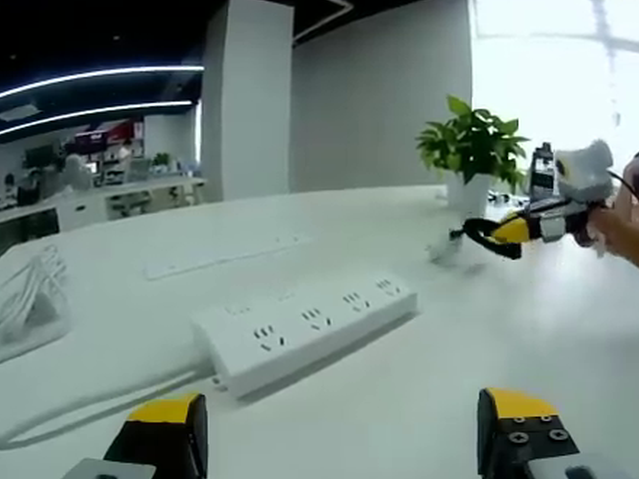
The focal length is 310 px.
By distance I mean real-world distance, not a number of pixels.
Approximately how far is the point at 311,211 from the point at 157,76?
5.163 meters

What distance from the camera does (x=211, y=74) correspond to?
9.000ft

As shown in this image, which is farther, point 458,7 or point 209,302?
point 458,7

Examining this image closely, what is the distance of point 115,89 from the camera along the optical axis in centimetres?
390.5

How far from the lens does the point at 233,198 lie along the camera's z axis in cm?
292.0

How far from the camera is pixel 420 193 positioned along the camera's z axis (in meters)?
1.231

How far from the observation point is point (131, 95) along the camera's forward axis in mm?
4131

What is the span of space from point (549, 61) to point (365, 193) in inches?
75.77

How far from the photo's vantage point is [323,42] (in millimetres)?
3035

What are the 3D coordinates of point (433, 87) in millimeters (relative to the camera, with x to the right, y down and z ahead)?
(936, -1283, 2227)

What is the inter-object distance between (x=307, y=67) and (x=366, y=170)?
1576 mm

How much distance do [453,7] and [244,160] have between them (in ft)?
7.961

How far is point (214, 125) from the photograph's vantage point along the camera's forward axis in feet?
9.187

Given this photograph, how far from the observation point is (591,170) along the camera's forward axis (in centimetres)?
25.8

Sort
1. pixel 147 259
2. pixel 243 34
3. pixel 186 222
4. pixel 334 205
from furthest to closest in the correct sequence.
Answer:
pixel 243 34 > pixel 334 205 > pixel 186 222 > pixel 147 259

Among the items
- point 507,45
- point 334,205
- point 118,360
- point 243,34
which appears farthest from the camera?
point 243,34

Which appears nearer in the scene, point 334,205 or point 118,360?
point 118,360

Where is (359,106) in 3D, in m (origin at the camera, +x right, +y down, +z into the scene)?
(0.386, -1.330, 2.856)

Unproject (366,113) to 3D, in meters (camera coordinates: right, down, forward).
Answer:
(0.448, -1.229, 2.804)

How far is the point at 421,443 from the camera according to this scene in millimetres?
148

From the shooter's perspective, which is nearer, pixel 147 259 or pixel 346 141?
pixel 147 259

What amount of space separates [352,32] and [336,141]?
4.076ft

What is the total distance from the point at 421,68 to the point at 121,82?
15.382 feet
